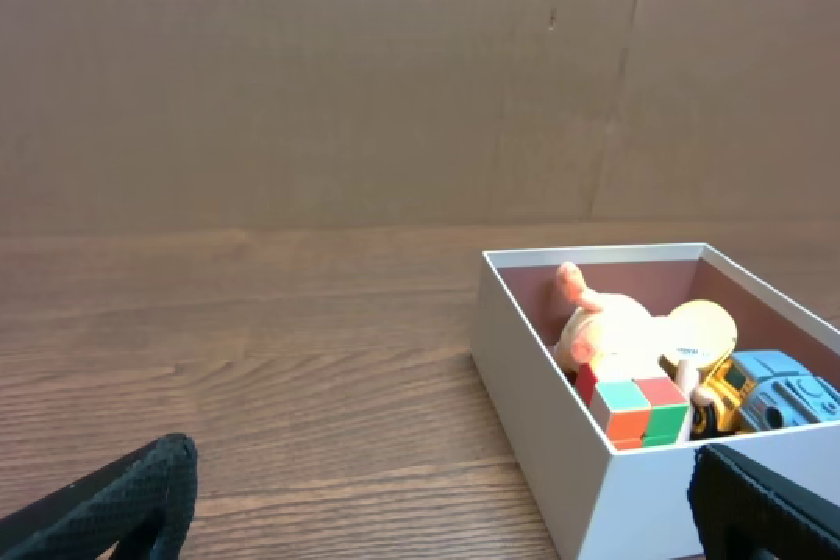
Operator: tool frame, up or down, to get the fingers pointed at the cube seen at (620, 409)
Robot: Down
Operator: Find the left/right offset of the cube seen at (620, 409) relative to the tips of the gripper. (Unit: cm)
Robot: Right by 10.0 cm
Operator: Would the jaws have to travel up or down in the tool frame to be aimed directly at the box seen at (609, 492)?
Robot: Down
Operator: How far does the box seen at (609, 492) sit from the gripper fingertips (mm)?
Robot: 154 mm
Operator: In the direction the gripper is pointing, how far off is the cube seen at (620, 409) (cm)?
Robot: 15.8 cm
